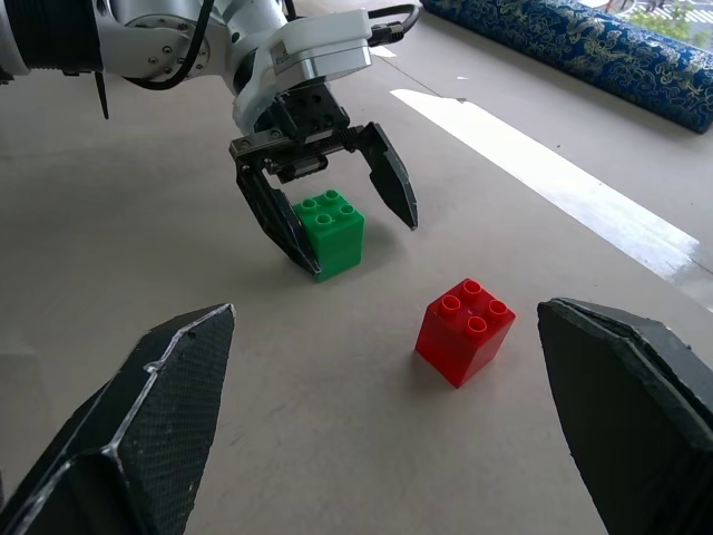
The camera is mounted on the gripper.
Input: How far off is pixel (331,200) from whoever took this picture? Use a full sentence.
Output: Relative to the camera, pixel (331,200) sits at a depth of 24.0 centimetres.
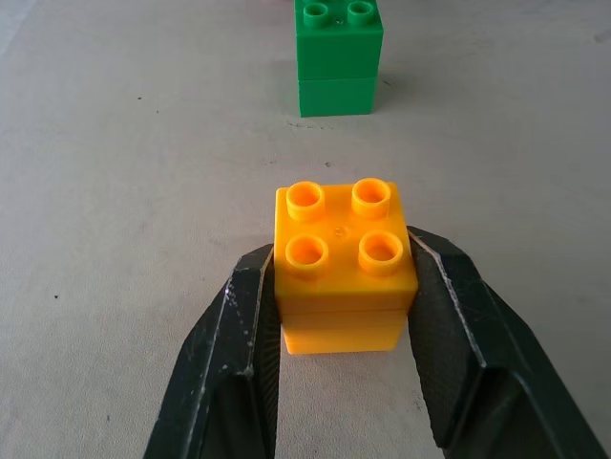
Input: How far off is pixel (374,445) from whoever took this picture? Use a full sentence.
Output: Relative to the camera, pixel (374,445) sits at a depth of 10.0 centimetres.
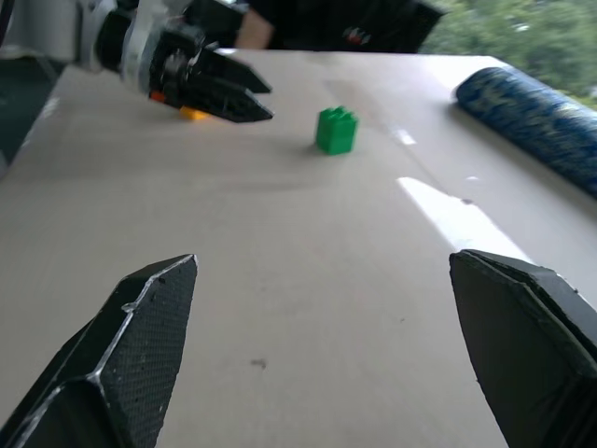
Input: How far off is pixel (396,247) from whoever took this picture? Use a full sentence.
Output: Relative to the camera, pixel (396,247) sits at a depth of 27.6 centimetres.
